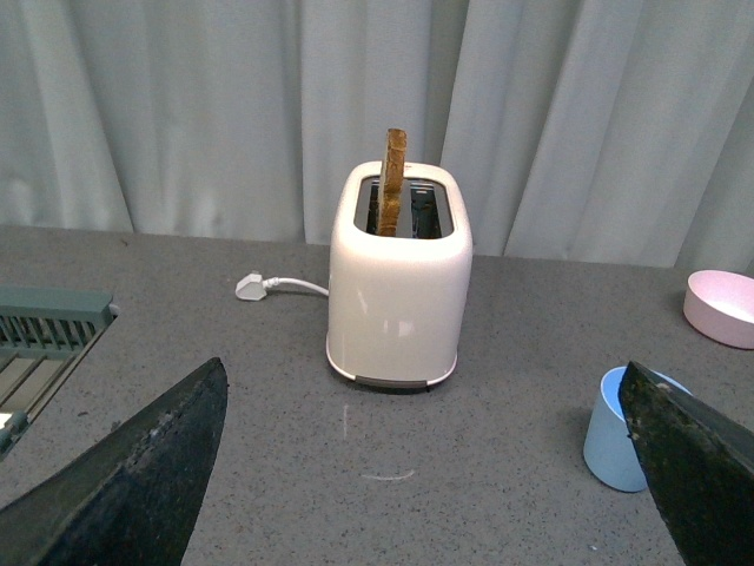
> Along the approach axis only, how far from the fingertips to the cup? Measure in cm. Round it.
18 cm.
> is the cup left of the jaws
No.
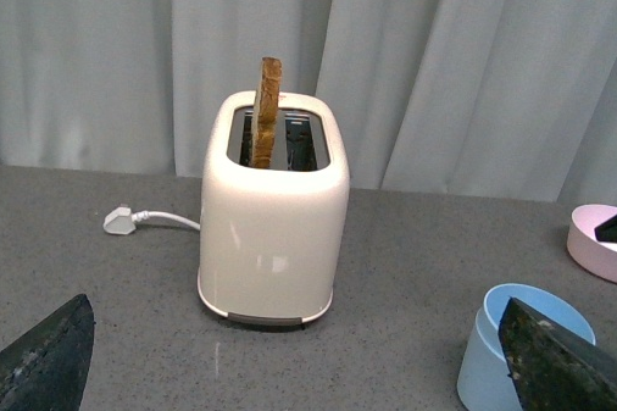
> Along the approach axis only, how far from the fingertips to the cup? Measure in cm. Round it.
19 cm.
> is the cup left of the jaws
No.
